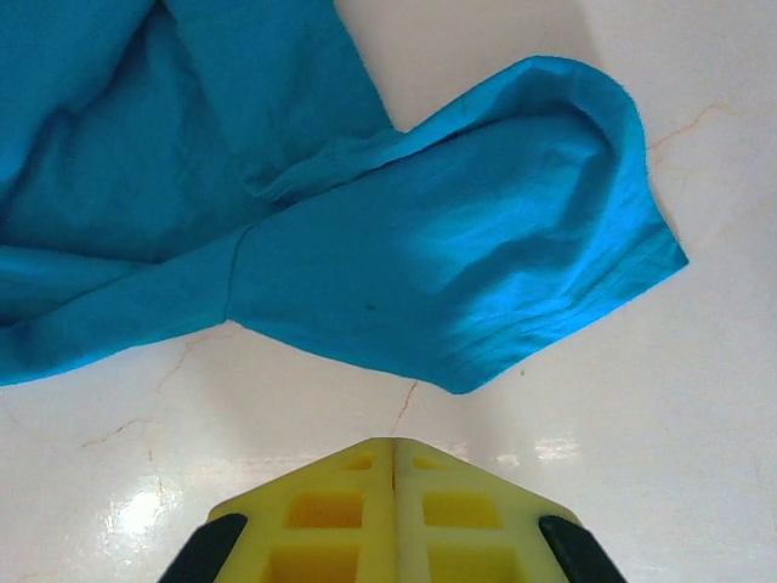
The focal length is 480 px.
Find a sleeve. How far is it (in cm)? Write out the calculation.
Location: (486, 279)
Edges: (307, 349), (642, 137)
Span in the image = √((642 − 307)² + (349 − 137)²) = 396 px
Physical span ≈ 15.2 cm
Distance = focal length × physical span ÷ span in the image = 480 × 15.2 ÷ 396 = 18.4 cm
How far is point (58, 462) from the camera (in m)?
0.242
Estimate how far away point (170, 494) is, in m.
0.238
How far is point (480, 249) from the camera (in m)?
0.185
